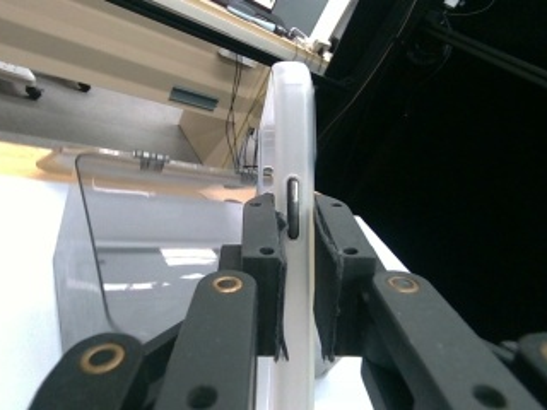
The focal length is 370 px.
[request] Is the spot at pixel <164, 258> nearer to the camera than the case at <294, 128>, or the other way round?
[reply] case at <294, 128>
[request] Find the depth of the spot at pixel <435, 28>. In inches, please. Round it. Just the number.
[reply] 50
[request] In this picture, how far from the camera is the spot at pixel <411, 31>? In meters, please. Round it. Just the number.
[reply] 1.33
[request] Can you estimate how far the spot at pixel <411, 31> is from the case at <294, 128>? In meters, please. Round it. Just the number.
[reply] 1.45
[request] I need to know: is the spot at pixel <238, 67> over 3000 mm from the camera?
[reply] Nope
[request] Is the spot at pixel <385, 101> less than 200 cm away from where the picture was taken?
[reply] Yep
